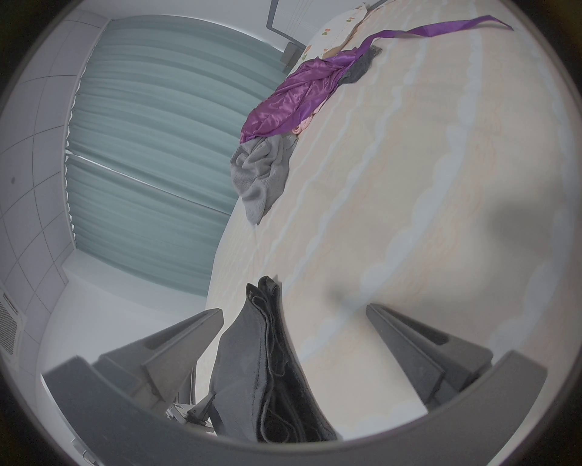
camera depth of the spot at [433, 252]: 65 mm
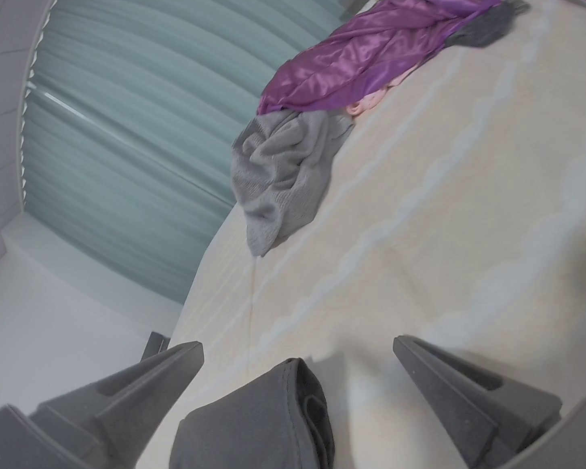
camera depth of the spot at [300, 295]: 172 mm
